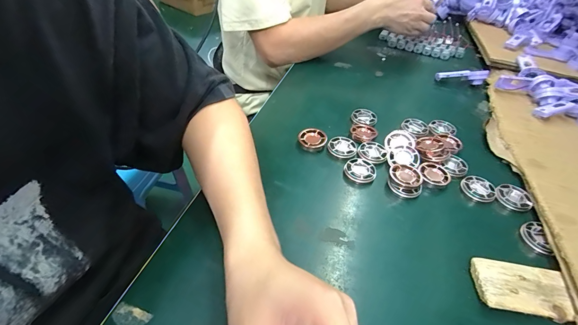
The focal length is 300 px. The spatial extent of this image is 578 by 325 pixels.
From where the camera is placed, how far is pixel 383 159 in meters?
0.40

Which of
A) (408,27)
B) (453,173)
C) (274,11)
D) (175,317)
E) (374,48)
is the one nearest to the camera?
(175,317)

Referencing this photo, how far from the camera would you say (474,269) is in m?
0.28

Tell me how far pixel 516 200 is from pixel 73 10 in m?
0.47

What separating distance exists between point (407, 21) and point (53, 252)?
26.86 inches

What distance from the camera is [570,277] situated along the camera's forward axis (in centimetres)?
27.4

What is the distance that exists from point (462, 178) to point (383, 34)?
0.50m

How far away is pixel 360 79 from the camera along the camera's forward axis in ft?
1.97

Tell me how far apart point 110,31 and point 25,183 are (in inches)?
5.68

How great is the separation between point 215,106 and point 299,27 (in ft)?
1.06

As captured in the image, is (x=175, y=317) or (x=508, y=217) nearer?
(x=175, y=317)

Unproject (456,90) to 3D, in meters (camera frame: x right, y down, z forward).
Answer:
(0.334, -0.144, 0.592)

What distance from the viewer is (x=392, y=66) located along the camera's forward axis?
2.131 ft

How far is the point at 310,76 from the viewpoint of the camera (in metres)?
0.60

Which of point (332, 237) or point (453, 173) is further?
point (453, 173)

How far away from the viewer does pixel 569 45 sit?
663 millimetres

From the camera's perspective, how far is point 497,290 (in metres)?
0.27

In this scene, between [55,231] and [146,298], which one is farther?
[55,231]

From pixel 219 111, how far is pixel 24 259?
215mm

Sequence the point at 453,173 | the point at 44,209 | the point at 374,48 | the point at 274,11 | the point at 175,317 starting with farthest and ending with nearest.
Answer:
the point at 374,48
the point at 274,11
the point at 453,173
the point at 44,209
the point at 175,317

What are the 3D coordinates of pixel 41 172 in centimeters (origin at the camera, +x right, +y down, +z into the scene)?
(-21.3, 0.9, 25.5)

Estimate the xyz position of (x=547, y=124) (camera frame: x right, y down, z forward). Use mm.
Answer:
(418, -61, 481)

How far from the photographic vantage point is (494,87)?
1.815 ft
